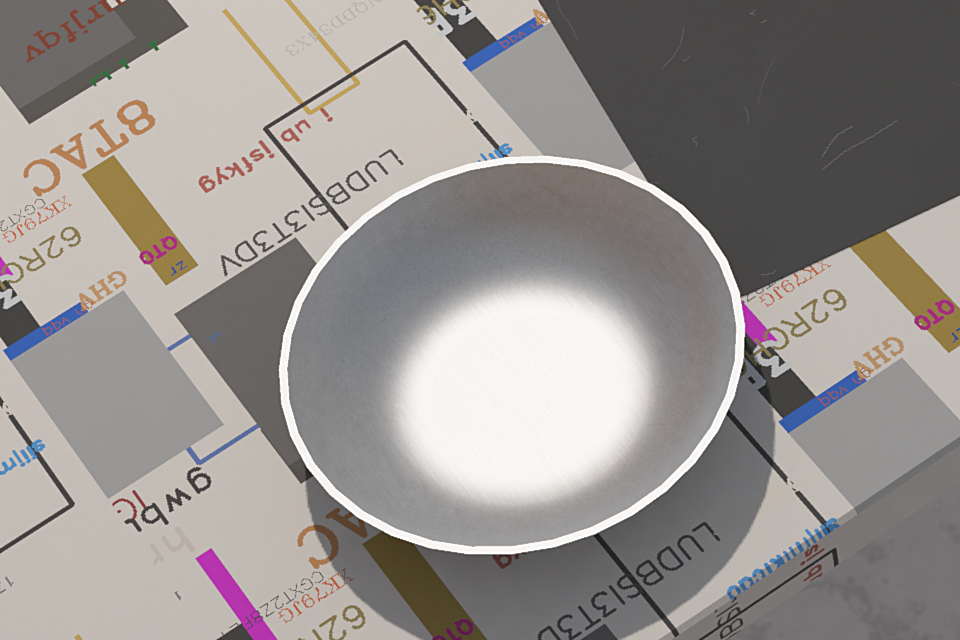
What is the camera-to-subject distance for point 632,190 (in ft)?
4.180

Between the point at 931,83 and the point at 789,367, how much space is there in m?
0.140

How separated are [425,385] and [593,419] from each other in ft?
0.222

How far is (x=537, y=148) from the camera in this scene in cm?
133.6

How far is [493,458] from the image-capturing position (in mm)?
1256

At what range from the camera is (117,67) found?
54.89 inches

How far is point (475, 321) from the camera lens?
4.234ft

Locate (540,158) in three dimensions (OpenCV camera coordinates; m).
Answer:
(0.023, -0.062, 1.286)

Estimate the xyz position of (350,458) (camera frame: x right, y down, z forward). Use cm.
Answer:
(-4.8, 5.2, 124.9)

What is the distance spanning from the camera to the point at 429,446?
4.144 feet

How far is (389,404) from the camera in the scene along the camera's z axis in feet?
4.180

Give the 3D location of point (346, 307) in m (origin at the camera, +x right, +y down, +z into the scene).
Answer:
(-0.051, -0.005, 1.282)

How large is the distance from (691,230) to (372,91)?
0.568 ft

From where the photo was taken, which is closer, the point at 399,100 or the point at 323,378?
the point at 323,378

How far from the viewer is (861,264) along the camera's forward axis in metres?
1.281

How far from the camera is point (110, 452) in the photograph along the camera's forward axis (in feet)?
4.233

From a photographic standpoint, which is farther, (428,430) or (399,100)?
(399,100)

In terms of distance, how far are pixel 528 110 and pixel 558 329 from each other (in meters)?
0.109

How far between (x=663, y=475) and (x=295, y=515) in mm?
144

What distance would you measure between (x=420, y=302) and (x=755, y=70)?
0.168 metres
